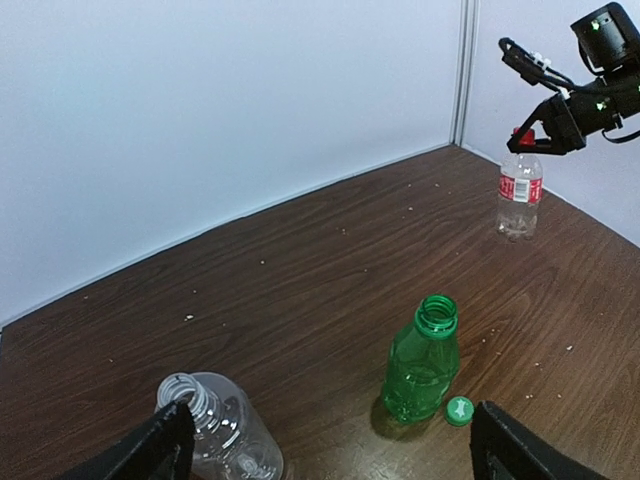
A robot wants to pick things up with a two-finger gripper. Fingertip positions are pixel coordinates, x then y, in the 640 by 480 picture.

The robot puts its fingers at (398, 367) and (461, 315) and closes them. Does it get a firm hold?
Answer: Yes

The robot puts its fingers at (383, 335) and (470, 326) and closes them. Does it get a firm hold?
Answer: Yes

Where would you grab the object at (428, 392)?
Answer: [[388, 315], [475, 354]]

